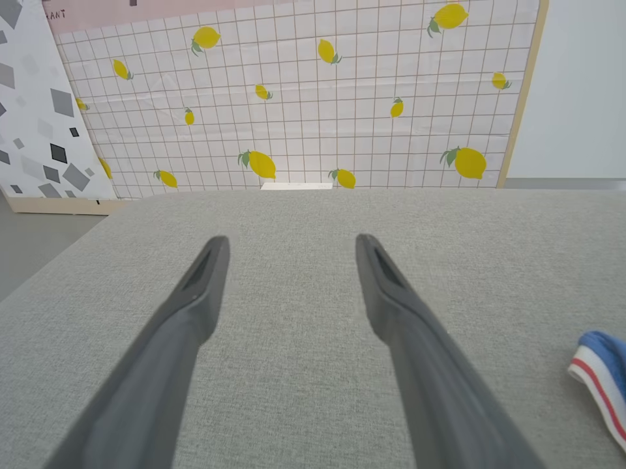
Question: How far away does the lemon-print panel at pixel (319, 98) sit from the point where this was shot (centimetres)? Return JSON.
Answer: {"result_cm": 85.8}

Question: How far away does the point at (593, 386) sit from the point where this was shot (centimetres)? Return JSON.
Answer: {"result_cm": 19.0}

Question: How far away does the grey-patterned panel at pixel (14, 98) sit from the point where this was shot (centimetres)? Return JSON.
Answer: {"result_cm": 93.7}

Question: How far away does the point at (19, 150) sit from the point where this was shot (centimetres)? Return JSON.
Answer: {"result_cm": 106.6}

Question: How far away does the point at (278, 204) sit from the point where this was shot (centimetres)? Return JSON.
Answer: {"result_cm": 42.7}

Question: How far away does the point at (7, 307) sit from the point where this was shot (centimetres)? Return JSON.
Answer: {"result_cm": 28.7}

